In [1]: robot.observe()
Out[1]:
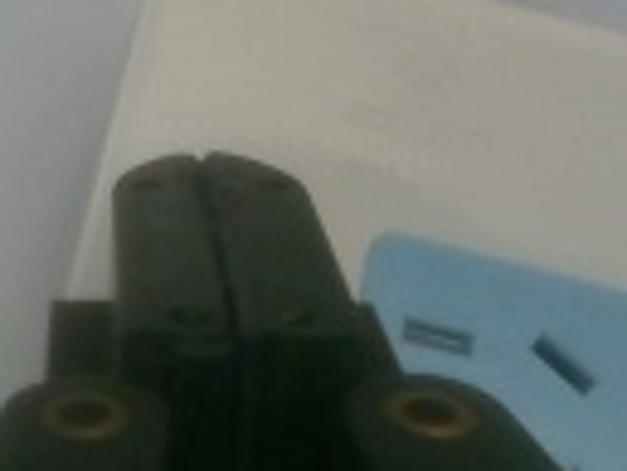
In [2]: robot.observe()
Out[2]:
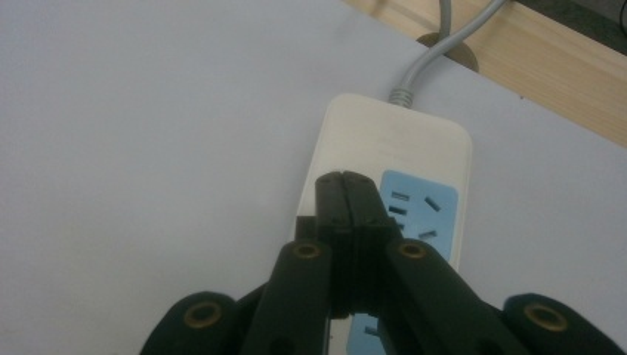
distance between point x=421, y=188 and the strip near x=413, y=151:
0.018 m
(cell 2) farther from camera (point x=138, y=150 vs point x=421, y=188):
Point x=138, y=150
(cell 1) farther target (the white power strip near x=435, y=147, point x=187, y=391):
The white power strip near x=435, y=147
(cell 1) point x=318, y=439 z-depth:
0.081 m
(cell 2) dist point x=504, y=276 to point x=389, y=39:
0.153 m
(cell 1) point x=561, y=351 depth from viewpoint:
0.129 m
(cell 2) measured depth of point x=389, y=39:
0.203 m
